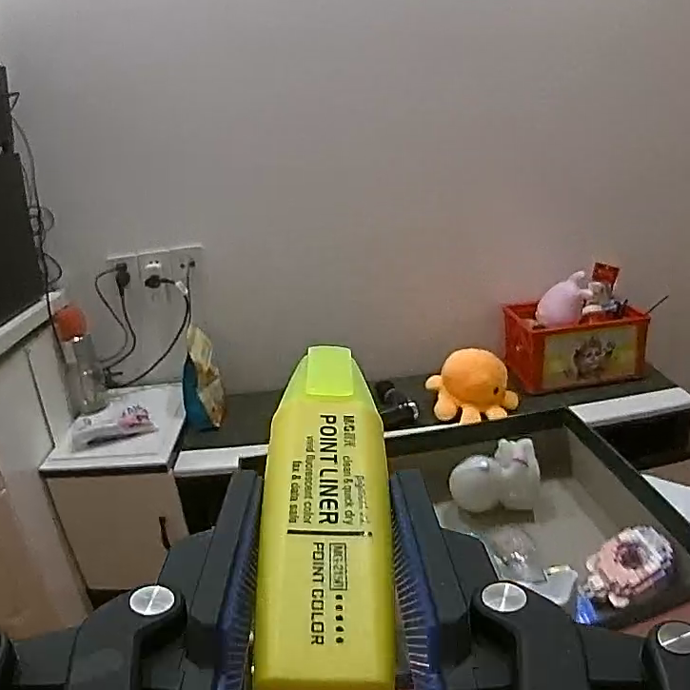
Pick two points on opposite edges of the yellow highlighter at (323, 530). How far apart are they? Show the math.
True span ≈ 2.4 cm
Endpoints: (260, 530), (391, 530)
Span in pixels = 391 - 260 = 131 px
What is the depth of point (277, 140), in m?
1.31
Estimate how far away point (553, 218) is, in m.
1.39
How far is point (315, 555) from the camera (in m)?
0.10
